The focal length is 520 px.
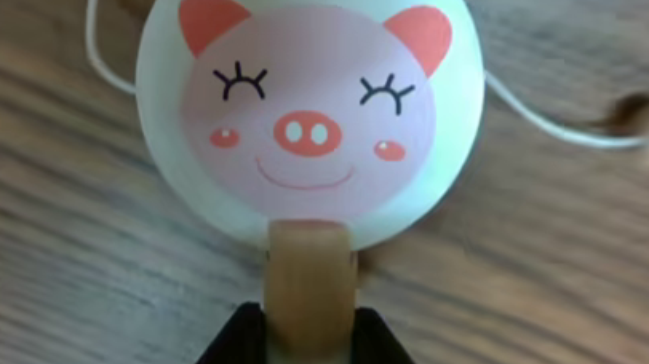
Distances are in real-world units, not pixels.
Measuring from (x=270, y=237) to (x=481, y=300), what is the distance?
0.177ft

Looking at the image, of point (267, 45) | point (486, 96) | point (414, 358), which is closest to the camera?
point (267, 45)

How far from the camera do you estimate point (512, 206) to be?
10.6 centimetres

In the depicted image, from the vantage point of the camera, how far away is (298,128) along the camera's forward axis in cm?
7.8

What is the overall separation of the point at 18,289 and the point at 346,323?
75mm

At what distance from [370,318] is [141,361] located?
61 millimetres

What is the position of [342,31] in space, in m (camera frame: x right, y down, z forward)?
(0.003, -0.022, 0.073)

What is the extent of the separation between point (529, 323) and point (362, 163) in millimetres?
64

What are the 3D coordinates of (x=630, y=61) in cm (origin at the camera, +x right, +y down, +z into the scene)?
(5.6, -2.2, 9.5)

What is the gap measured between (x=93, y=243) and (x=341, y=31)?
0.071 m

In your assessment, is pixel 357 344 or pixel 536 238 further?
pixel 536 238

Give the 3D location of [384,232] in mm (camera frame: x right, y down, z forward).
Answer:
(10, 8, 88)

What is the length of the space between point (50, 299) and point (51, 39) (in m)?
0.057

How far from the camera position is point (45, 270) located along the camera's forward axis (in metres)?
0.110

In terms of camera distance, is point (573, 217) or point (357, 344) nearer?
point (357, 344)

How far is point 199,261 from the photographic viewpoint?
0.110 metres

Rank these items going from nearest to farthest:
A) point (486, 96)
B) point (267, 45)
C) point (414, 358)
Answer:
point (267, 45) < point (486, 96) < point (414, 358)

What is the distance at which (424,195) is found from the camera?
3.36 inches

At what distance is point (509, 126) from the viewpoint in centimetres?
9.9

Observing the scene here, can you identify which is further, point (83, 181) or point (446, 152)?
point (83, 181)

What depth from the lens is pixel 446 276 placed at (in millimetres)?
112

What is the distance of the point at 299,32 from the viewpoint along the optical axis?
7.3cm

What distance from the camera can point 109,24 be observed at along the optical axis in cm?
9.0
